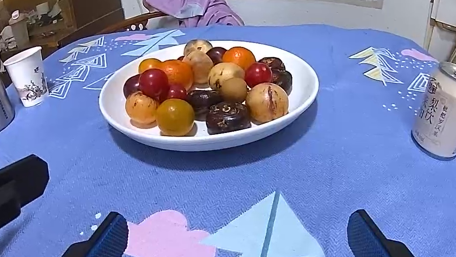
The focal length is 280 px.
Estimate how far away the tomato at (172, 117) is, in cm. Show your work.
Actual size ≈ 3.6 cm
Edge pixels: (156, 117), (194, 117)
Size in pixels = 194 - 156 = 38 px
Distance from the camera = focal length * actual size / size in pixels = 280 * 3.6 / 38 = 26.5 cm
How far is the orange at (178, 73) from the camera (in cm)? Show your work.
Actual size ≈ 4.4 cm
Edge pixels: (159, 65), (193, 79)
Size in pixels = sqrt((193 - 159)^2 + (79 - 65)^2) = 37 px
Distance from the camera = focal length * actual size / size in pixels = 280 * 4.4 / 37 = 33.3 cm
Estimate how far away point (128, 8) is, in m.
1.360
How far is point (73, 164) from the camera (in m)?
0.252
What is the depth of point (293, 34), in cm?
52.9
